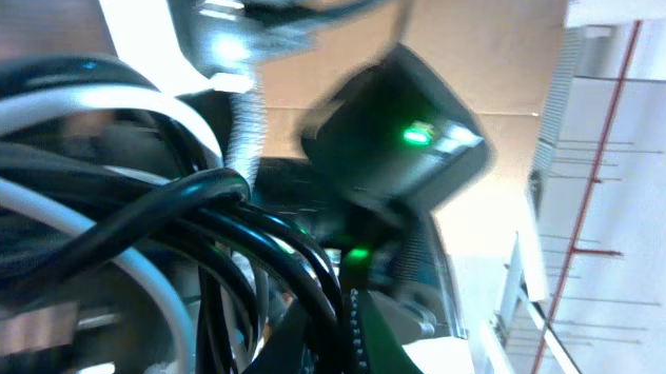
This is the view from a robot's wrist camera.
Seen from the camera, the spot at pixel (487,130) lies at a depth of 86 cm.
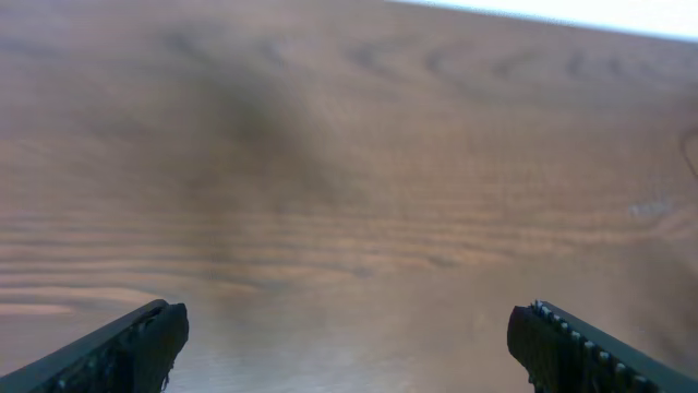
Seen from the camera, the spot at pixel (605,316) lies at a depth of 40 cm.
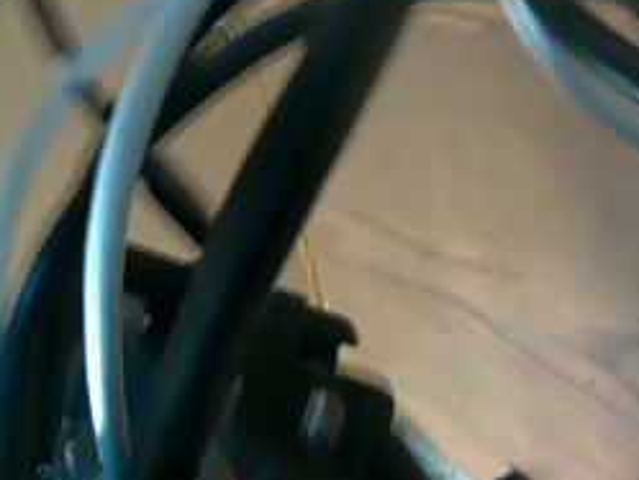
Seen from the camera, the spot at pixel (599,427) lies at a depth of 63 cm.
